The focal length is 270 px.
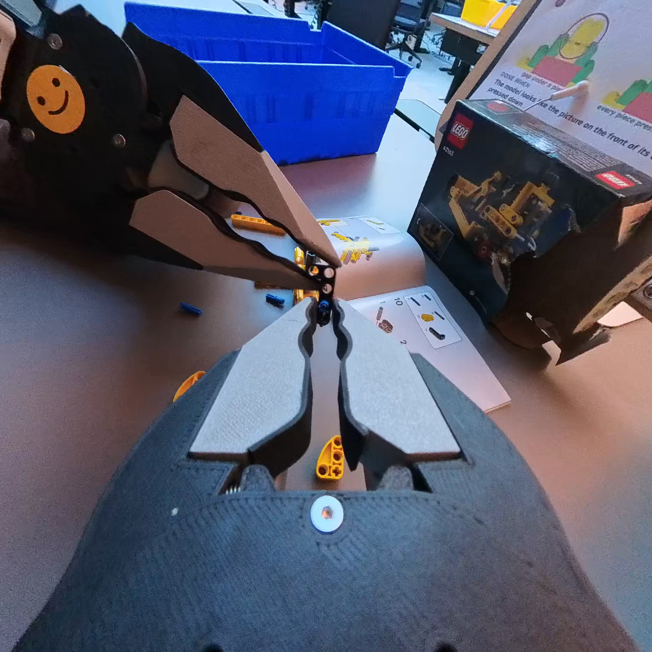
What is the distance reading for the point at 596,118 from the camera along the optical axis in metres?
0.222

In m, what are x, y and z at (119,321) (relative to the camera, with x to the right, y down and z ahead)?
(-0.149, -0.003, 0.197)

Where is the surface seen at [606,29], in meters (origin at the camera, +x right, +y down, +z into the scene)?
(0.222, -0.235, 0.216)

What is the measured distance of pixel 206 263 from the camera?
14.0 cm

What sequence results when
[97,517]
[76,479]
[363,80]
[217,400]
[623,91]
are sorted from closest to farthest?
1. [97,517]
2. [217,400]
3. [76,479]
4. [623,91]
5. [363,80]

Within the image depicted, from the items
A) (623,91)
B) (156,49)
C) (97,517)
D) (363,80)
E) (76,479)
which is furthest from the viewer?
(363,80)

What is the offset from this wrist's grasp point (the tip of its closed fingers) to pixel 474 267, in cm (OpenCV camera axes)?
(13.3, -3.8, 9.1)

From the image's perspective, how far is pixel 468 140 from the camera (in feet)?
0.705

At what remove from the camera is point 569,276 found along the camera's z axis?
19.2 centimetres

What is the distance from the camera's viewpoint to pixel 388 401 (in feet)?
0.252

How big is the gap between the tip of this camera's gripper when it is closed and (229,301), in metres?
0.104

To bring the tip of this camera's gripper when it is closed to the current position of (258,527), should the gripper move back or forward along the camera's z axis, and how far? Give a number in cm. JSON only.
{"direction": "back", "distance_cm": 10.5}

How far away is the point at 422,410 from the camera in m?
0.075

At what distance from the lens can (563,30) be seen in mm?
234

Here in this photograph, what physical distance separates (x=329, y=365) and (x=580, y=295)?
18.7 centimetres

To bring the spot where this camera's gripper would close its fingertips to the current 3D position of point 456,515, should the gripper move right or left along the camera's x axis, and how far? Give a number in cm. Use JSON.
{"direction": "right", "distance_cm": 2.4}

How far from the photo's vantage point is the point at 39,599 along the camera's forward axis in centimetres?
11.6

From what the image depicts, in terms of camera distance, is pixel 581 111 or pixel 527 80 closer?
pixel 581 111

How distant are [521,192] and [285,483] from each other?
0.245 m

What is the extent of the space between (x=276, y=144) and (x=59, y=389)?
12.72 inches

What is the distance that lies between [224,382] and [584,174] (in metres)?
0.220

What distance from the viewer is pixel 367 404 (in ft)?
0.250

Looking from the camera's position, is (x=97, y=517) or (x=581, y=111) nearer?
(x=97, y=517)

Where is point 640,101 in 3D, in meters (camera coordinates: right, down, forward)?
(0.236, -0.168, 0.205)

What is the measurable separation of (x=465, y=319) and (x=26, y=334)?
1.087 ft

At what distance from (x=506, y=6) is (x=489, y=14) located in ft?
0.450
